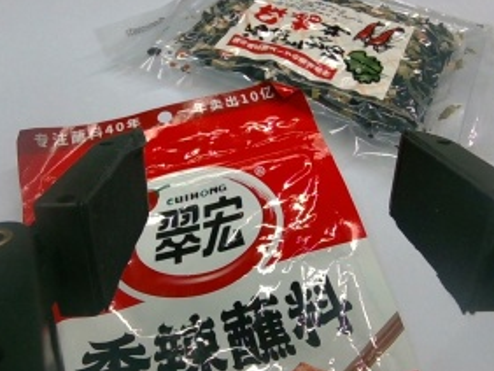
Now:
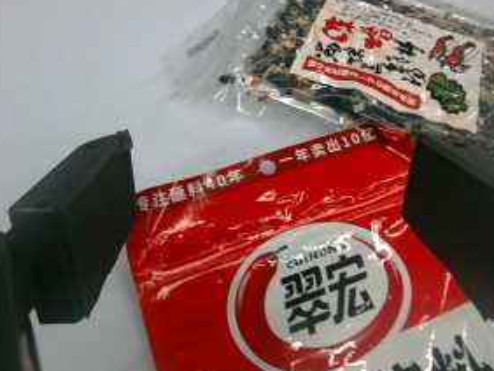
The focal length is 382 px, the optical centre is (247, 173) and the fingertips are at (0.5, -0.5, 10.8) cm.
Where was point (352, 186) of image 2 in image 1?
[244, 136]
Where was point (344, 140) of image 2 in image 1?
[242, 97]
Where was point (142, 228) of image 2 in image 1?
[37, 162]
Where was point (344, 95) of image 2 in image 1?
[258, 65]
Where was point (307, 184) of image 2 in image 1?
[200, 133]
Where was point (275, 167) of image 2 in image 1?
[172, 117]
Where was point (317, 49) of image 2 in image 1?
[246, 30]
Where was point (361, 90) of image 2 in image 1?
[277, 61]
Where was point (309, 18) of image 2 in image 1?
[244, 5]
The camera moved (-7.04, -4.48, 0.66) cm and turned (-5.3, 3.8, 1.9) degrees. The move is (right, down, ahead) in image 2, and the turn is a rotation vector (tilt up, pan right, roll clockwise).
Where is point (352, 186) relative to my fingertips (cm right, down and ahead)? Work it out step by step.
Match in image 1: (244, 136)
Lens distortion: small
Without the rotation = (244, 136) rotated by (5.3, -3.8, -1.9) degrees = (217, 100)
Parallax in x = 217 - 352 = -135 px
Pixels from centre = 217 - 247 = -30 px
Depth = (focal length × move right - pixels from centre × move ahead) / parallax = (382 × (-7.04) - (-30) × 0.66) / (-135) = (-2689.28 - (-19.8)) / (-135) = -2669.48 / (-135) = 19.8 cm
Right of the camera = (x - centre x) × depth / focal length = (352 - 247) × 19.8 / 382 = 5.4 cm
Down from the camera = (y - centre y) × depth / focal length = (186 - 173) × 19.8 / 382 = 0.7 cm
Offset = (right, down, depth) - fingertips = (5.4, 0.7, 19.8) - (0.5, -0.5, 10.8) = (4.9, 1.2, 9.0) cm
Would closing now pinch that exact spot? no
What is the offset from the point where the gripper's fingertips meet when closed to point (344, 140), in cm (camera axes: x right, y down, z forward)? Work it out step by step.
Match in image 1: (242, 97)
Lens distortion: small
Without the rotation = (242, 97) rotated by (5.3, -3.8, -1.9) degrees = (213, 60)
Parallax in x = 213 - 344 = -131 px
Pixels from centre = 213 - 247 = -34 px
Depth = (focal length × move right - pixels from centre × move ahead) / parallax = (382 × (-7.04) - (-34) × 0.66) / (-131) = (-2689.28 - (-22.44)) / (-131) = -2666.84 / (-131) = 20.4 cm
Right of the camera = (x - centre x) × depth / focal length = (344 - 247) × 20.4 / 382 = 5.2 cm
Down from the camera = (y - centre y) × depth / focal length = (140 - 173) × 20.4 / 382 = -1.8 cm
Offset = (right, down, depth) - fingertips = (5.2, -1.8, 20.4) - (0.5, -0.5, 10.8) = (4.7, -1.3, 9.6) cm
Would closing now pinch that exact spot? no
